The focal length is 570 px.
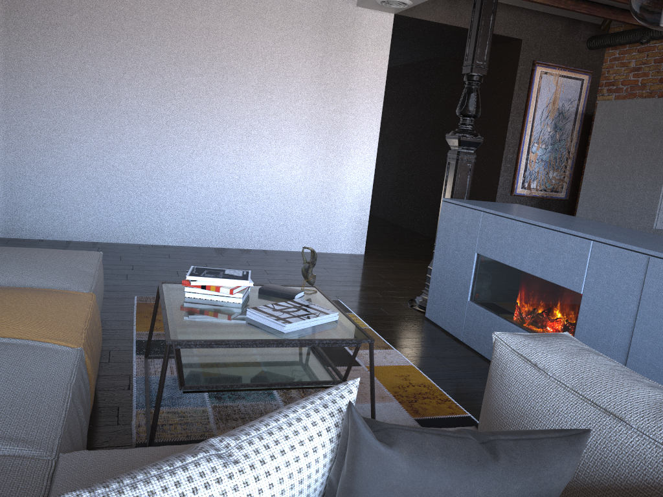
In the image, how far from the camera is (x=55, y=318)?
2.07 m

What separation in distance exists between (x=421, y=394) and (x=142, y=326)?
156cm

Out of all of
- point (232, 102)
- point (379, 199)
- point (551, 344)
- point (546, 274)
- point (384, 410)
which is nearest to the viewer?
point (551, 344)

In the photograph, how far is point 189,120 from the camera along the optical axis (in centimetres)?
523

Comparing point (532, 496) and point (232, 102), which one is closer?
point (532, 496)

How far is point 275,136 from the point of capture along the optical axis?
5.51 metres

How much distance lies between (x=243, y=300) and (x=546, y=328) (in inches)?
59.1

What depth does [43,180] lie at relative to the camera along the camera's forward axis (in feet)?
16.3

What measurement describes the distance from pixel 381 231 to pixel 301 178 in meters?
2.46

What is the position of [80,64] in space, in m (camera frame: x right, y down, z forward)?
(-2.12, -1.59, 4.86)

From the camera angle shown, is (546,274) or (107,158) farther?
(107,158)

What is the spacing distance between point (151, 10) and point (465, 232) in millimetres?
3389

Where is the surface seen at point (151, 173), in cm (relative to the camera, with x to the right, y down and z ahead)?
(-164, -72, 523)

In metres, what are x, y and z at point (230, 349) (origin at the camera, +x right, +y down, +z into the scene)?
(-0.44, 0.42, 2.47)

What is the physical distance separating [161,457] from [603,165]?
17.5 feet

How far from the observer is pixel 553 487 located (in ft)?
2.90

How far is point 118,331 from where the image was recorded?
3090 mm

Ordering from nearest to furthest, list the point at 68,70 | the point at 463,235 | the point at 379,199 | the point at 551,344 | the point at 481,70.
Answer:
the point at 551,344, the point at 463,235, the point at 481,70, the point at 68,70, the point at 379,199

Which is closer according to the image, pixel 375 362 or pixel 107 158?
pixel 375 362

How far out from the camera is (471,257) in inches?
136

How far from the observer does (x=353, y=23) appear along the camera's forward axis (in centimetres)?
552

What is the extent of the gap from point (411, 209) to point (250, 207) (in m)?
3.42

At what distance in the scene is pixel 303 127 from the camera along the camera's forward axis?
5.58 metres
